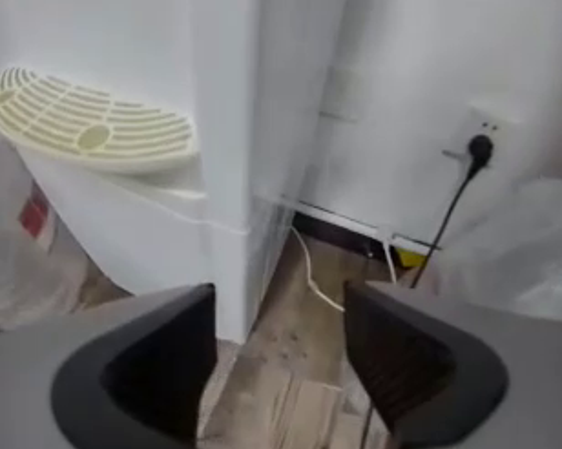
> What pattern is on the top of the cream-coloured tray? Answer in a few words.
Curved rows of narrow slots
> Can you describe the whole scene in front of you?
A white appliance with a cream tray stands on a wood-look floor near a white wall. A black plug with a dark cord is in a wall outlet on the right, and a thin white cord runs along the floor behind the appliance. My two dark gripper fingers are in the foreground, with pale plastic bags at the sides.
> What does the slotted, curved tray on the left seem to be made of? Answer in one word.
Plastic
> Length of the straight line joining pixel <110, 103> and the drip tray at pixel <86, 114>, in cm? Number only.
1.7
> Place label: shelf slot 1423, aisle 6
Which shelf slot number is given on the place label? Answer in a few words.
Shelf slot 1423
